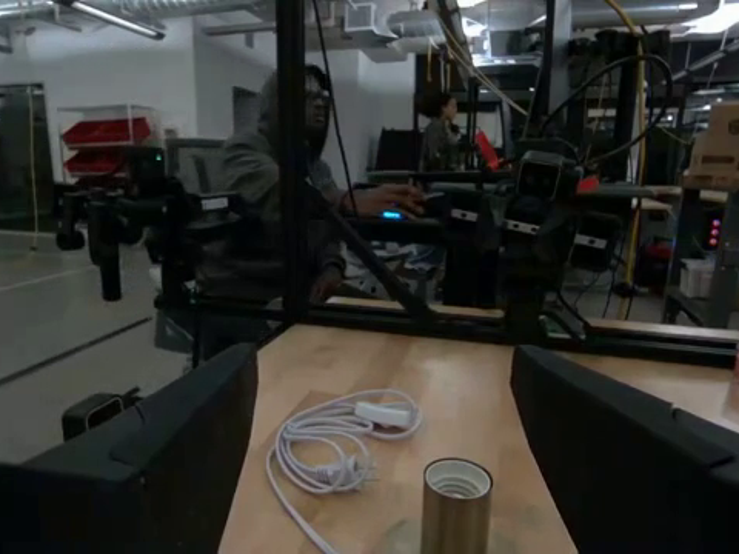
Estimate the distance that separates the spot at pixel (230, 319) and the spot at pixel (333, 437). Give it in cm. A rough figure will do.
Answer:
42
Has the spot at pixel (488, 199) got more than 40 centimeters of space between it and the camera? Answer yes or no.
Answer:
Yes
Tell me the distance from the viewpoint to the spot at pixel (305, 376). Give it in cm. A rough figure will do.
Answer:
62
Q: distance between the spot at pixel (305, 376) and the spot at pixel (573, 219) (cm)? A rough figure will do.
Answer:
36
